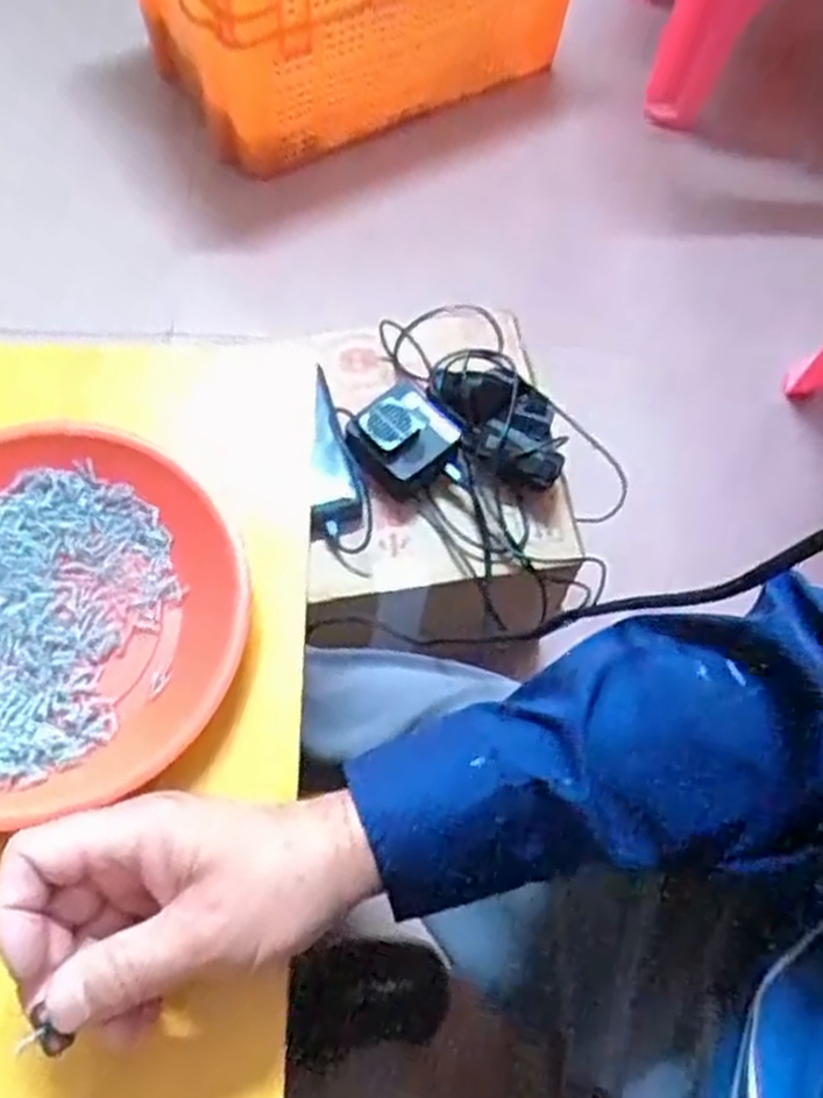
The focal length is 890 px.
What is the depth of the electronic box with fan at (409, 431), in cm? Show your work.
Edge pixels: (367, 404), (436, 479)
Physical size ≈ 8.7 cm
Size in pixels = √((436 - 367)² + (479 - 404)²) = 102 px
Depth = focal length · physical size / size in pixels = 890 · 8.7 / 102 = 75.9 cm
